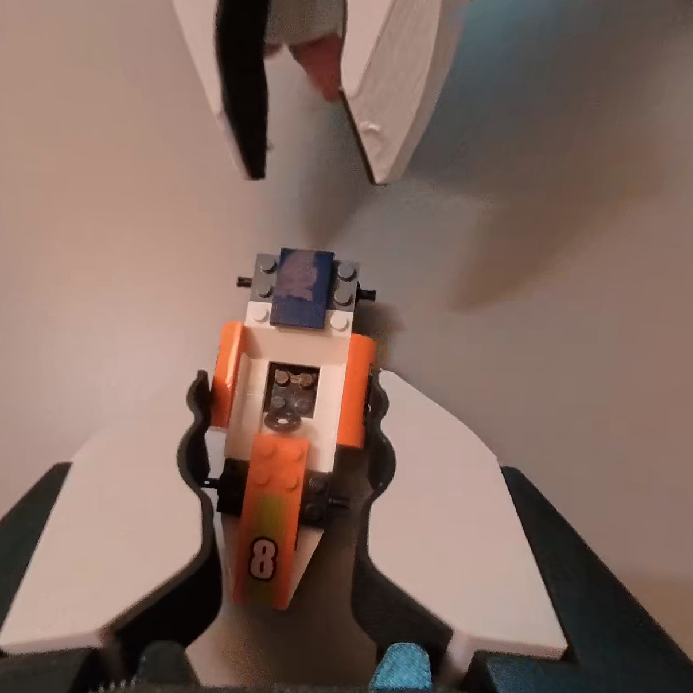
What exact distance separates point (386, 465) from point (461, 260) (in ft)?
0.327

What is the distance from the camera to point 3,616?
5.3 centimetres

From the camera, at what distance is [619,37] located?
199 mm

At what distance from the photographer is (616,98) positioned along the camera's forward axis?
0.191 metres

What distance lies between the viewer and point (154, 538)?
68 mm

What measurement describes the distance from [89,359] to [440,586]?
0.151 meters

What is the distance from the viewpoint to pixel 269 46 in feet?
0.488

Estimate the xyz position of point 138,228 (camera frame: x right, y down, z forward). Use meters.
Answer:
(-0.083, -0.045, 0.181)

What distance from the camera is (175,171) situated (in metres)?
0.189

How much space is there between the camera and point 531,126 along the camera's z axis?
0.621 ft

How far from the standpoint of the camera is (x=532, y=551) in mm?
75

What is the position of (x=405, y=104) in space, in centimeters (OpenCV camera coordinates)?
(1.1, -4.9, 10.6)

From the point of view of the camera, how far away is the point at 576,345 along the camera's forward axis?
16.3cm

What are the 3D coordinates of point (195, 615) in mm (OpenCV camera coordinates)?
(-24, 42, 65)
